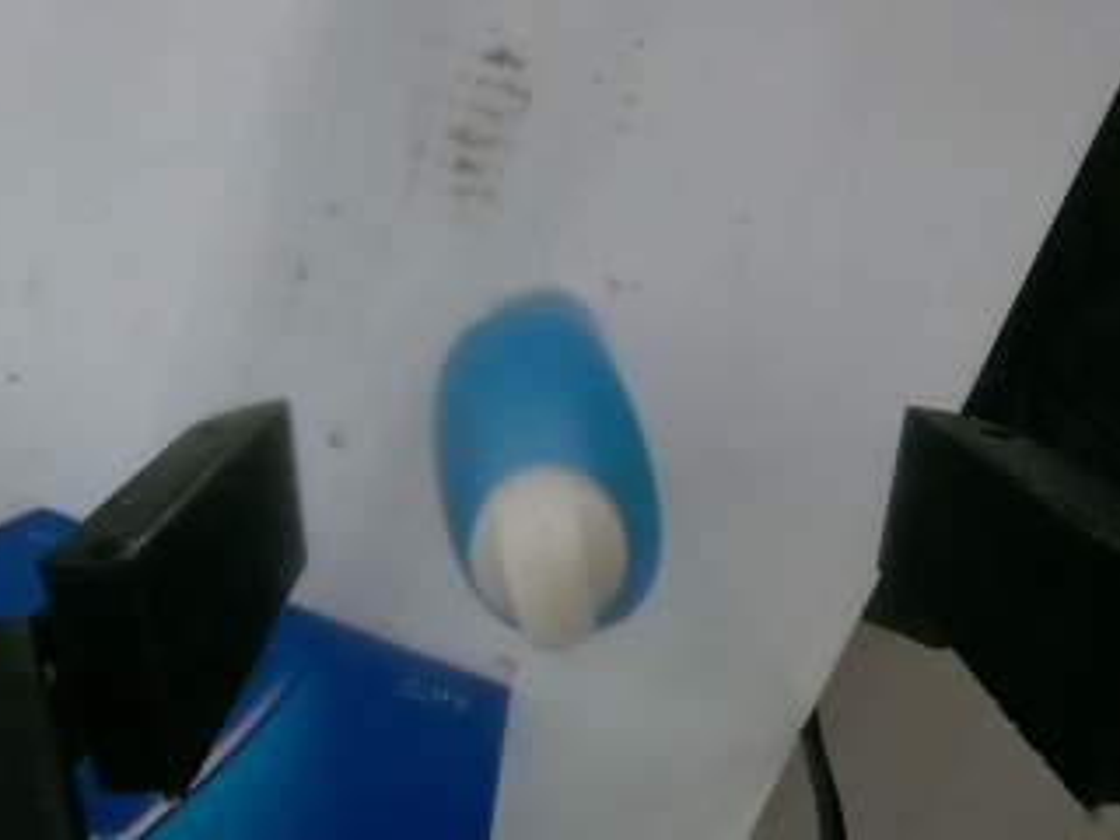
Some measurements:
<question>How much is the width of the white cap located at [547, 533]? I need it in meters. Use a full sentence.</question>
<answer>Width-wise, the white cap located at [547, 533] comes in at 0.033 meters.</answer>
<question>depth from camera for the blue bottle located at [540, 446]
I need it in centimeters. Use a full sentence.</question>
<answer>The distance between the lens and the blue bottle located at [540, 446] is 17.1 centimeters.</answer>
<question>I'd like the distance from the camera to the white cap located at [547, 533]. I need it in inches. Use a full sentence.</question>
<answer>The camera sees the white cap located at [547, 533] at a depth of 5.9 inches.</answer>
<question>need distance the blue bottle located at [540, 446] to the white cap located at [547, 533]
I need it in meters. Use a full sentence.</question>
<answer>The straight-line distance between the blue bottle located at [540, 446] and the white cap located at [547, 533] is 0.027 meters.</answer>
